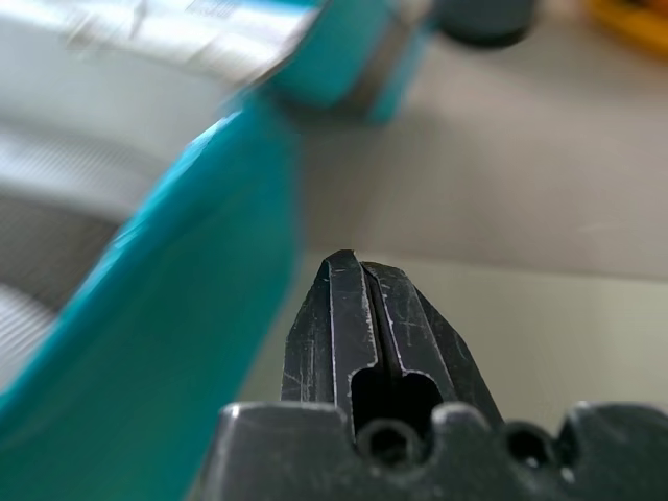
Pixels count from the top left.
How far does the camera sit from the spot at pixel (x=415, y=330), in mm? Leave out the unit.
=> 67
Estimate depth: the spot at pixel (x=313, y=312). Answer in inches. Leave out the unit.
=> 3
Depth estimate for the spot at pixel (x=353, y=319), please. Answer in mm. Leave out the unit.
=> 64
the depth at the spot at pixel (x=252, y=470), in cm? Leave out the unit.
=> 4
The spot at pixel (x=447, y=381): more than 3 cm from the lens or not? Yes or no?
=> yes
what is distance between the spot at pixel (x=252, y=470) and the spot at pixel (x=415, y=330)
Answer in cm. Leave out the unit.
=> 3
